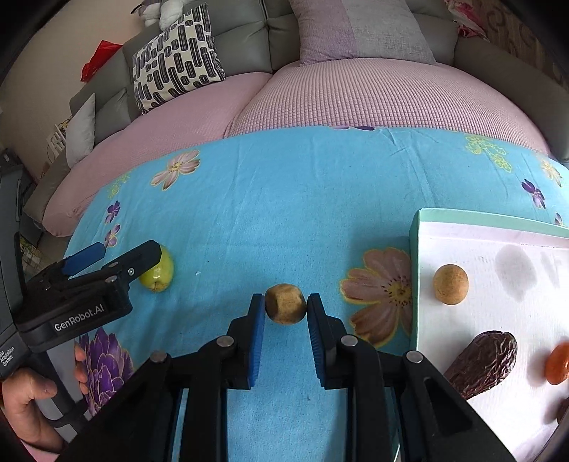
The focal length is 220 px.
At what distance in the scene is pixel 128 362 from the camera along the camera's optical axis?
0.145 metres

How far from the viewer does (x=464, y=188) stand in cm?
15.4

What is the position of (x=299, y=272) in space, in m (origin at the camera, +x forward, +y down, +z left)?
(0.159, 0.020, -0.012)

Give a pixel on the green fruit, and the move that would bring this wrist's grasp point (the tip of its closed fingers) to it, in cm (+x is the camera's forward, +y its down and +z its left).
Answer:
(159, 272), offset (4.1, -1.2, 11.1)

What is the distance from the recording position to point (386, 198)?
172mm

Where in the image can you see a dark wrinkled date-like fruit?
(485, 362)

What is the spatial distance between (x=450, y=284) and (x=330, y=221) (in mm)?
106

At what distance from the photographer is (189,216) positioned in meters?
0.219

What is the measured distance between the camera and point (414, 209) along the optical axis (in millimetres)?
160

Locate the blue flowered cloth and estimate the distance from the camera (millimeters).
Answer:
[302, 198], 193 millimeters

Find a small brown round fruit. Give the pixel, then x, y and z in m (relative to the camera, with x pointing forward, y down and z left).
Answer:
(285, 303), at (0.111, 0.031, -0.001)

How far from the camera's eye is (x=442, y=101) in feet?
0.777

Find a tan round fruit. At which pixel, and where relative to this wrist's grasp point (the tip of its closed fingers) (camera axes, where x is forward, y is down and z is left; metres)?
[450, 284], offset (-0.027, -0.012, -0.099)

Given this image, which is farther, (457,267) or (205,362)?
(457,267)

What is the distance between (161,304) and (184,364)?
0.439ft

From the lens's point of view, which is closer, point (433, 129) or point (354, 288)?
point (354, 288)

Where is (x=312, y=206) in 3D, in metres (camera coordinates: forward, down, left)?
(0.187, -0.033, -0.025)

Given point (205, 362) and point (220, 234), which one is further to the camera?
point (220, 234)

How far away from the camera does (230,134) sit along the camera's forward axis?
36.4 cm

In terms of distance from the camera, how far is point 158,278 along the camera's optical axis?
17.0cm

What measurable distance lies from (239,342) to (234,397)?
79mm

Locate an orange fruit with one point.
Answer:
(558, 363)

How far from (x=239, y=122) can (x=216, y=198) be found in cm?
23.0
